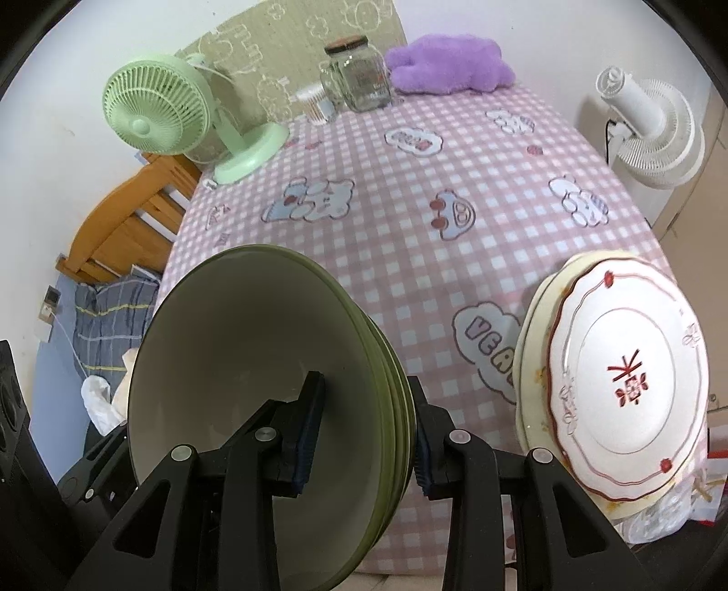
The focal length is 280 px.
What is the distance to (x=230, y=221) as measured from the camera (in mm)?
380

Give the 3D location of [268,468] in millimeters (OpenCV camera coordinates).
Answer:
(-26, 43, 65)

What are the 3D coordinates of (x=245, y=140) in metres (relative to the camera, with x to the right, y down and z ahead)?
(-0.236, -0.346, 0.455)

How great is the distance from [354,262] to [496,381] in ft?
0.56

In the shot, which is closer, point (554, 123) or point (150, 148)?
point (554, 123)

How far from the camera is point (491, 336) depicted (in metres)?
0.21

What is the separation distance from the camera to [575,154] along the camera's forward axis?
0.803 feet

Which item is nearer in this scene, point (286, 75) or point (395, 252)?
point (395, 252)

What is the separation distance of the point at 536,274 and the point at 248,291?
0.23 metres

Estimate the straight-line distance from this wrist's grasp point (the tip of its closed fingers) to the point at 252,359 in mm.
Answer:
55

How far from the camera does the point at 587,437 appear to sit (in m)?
0.12

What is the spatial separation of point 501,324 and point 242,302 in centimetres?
19.2

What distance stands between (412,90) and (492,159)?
0.756 feet

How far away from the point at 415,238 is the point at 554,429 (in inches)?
8.18

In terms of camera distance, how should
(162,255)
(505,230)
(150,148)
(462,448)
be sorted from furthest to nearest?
(162,255) > (150,148) > (505,230) > (462,448)

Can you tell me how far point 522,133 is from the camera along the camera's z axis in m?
0.28

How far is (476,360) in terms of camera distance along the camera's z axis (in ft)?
0.68

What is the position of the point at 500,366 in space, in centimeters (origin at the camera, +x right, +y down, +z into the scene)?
(10.9, 4.3, 19.7)

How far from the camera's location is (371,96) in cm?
36.6

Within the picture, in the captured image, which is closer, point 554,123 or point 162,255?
point 554,123

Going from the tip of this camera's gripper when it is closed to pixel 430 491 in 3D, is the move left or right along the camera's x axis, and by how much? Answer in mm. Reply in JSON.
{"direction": "right", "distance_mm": 17}

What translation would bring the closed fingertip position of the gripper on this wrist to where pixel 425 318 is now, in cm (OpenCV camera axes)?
(5.3, -3.1, 10.3)

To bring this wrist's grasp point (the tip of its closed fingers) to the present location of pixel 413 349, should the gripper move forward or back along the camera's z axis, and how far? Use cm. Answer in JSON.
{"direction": "forward", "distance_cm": 9.6}

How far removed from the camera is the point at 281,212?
0.35 metres

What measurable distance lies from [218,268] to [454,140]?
1.138ft

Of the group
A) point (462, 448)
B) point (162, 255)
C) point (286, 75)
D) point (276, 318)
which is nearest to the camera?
point (462, 448)

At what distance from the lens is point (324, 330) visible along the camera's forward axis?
10.6 cm
